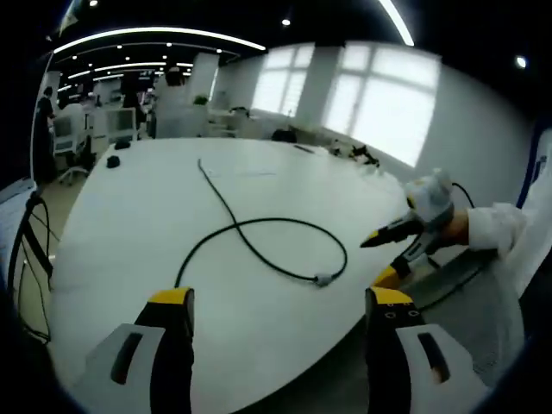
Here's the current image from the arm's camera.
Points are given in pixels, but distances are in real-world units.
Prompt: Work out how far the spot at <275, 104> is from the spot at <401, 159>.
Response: 2.68 meters

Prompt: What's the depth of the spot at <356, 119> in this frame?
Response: 2.28 meters

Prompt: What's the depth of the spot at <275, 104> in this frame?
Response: 3.38 meters

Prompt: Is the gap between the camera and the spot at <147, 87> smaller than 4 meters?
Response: yes

